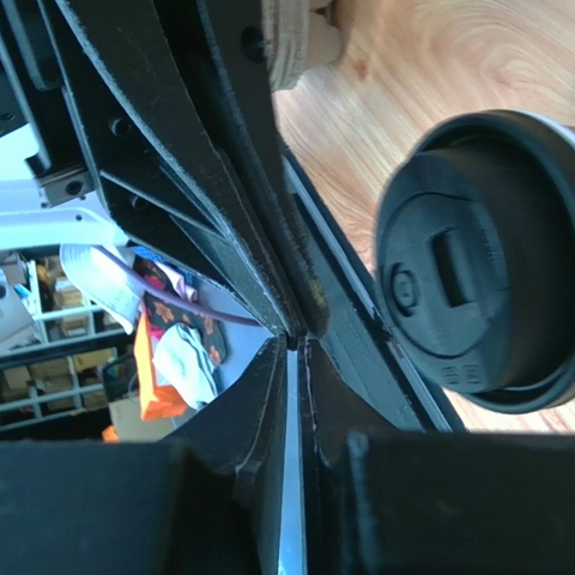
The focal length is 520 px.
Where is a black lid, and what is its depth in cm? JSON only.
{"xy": [502, 282], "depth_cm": 12.5}
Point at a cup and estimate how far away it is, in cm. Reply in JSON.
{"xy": [569, 236], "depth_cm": 12.0}
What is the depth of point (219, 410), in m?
0.090
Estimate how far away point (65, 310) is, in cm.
422.1
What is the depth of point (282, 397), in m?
0.104
